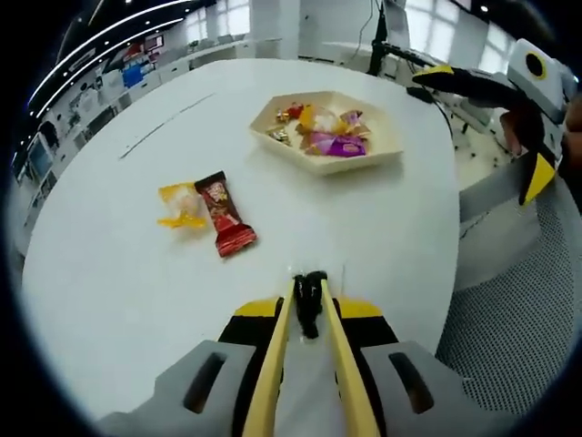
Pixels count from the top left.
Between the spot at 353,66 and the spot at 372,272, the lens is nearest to the spot at 372,272.
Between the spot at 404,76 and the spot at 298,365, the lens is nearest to the spot at 298,365.
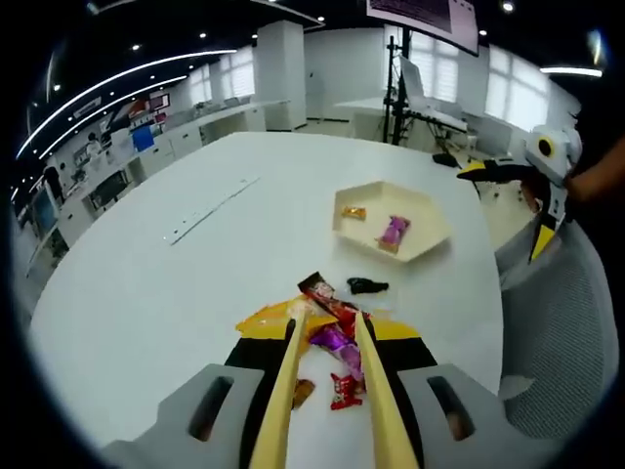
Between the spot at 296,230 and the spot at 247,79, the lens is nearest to the spot at 296,230.
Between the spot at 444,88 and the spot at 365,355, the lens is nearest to the spot at 365,355.
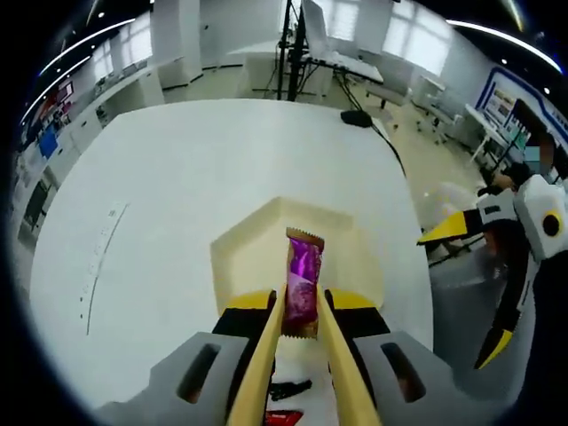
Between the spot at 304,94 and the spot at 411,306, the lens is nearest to the spot at 411,306.
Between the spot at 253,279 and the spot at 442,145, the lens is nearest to the spot at 253,279.
